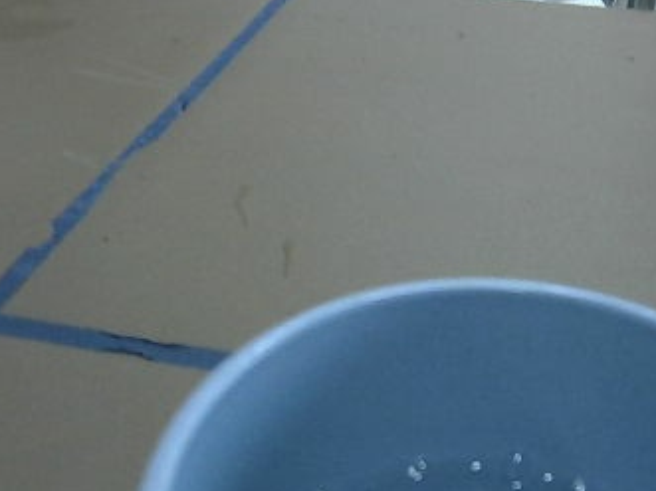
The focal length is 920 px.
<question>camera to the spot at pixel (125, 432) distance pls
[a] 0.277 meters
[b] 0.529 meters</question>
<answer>a</answer>
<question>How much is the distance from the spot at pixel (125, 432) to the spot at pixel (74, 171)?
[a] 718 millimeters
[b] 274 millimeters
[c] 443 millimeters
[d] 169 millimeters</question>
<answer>d</answer>
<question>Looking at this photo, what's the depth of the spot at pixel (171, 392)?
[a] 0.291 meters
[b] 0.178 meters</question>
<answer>a</answer>
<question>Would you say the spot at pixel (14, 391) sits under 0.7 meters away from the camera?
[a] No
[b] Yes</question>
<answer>b</answer>
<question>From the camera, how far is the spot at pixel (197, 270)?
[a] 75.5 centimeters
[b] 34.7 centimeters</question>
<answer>b</answer>
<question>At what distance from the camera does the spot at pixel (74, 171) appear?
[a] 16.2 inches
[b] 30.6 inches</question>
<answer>a</answer>
